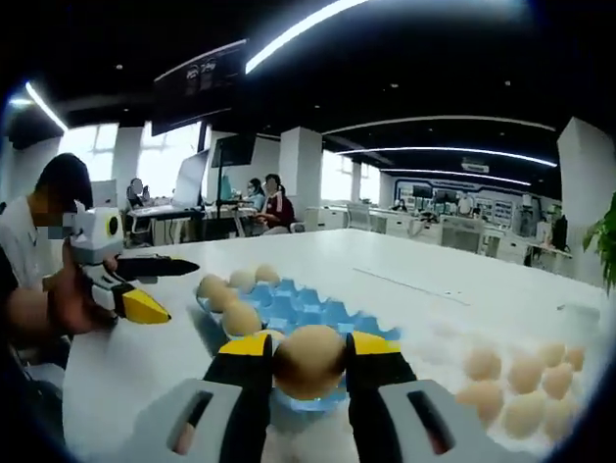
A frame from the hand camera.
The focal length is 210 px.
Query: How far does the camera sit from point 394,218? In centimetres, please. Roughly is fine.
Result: ~268 centimetres
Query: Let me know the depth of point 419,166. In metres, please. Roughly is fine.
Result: ~5.24 metres
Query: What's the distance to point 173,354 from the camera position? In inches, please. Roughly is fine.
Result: ~6 inches
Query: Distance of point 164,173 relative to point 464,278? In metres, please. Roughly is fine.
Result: ~4.85 metres
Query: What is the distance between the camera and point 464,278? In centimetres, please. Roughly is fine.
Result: ~42 centimetres
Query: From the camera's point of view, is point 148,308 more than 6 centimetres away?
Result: Yes
